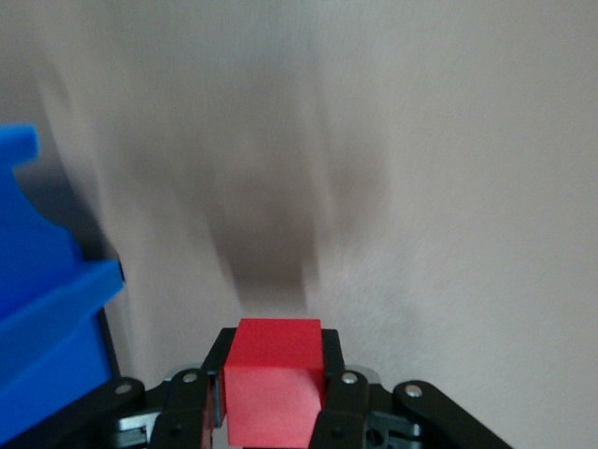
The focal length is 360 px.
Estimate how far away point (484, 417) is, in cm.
20.2
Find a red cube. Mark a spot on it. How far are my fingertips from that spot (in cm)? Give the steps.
Where the fingertips would meet: pixel (279, 365), depth: about 16.4 cm
Red cube: pixel (274, 380), depth: about 12.4 cm
Forward = object depth - fingertip depth = 12.4 - 16.4 = -4.0 cm
Right of the fingertips: about 0.1 cm
Down from the fingertips: about -1.0 cm
Straight-line distance = sqrt(forward^2 + right^2 + down^2) = sqrt((-4.0)^2 + 0.1^2 + (-1.0)^2) = 4.1 cm
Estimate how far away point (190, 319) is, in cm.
20.3
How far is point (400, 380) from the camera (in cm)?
20.1
